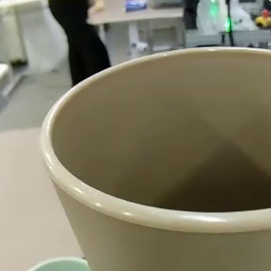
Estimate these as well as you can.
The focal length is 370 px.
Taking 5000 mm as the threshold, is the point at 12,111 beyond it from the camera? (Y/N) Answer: N.
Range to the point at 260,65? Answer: 105 mm.
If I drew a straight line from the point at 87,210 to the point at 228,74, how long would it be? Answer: 68 mm.
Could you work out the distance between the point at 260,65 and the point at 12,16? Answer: 3955 mm.
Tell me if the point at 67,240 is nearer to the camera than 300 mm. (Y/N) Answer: N.
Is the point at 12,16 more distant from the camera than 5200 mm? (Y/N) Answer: N.
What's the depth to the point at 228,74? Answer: 110 mm.
